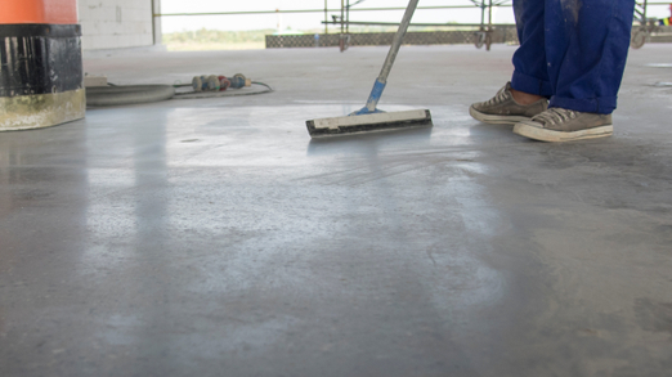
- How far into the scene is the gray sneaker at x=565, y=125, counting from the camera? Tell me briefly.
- That's 2.42 m.
